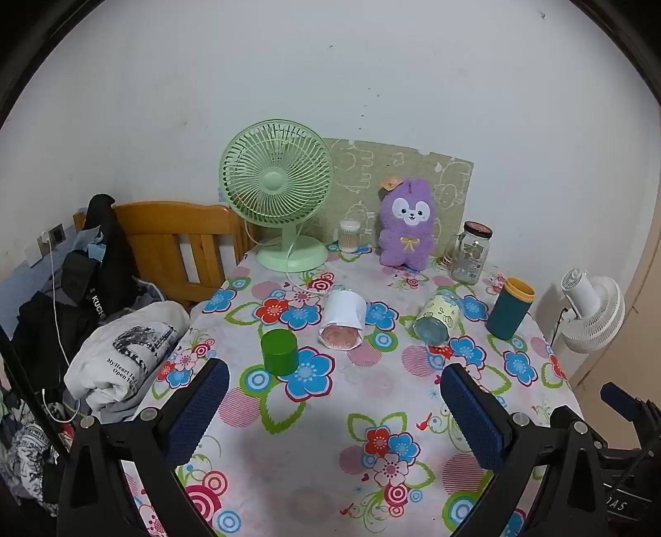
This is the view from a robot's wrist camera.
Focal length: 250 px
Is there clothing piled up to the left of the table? Yes, there is.
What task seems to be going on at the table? Probably picking up or arranging cups
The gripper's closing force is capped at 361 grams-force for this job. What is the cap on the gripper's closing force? 361 grams-force
I'd like to know which is nearer the camera: the small green cup at (280,352) or the green desk fan at (276,194). the small green cup
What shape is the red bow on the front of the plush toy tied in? The bow on the plush toy is yellow, not red.
what depth is the flowered table at (331,413) at 29.6 cm
How far from the camera would you say the cotton swab jar at (349,236) is? 64.5 cm
Of the purple plush toy at (407,223) and the white cup at (345,321), which has the smaller depth? the white cup
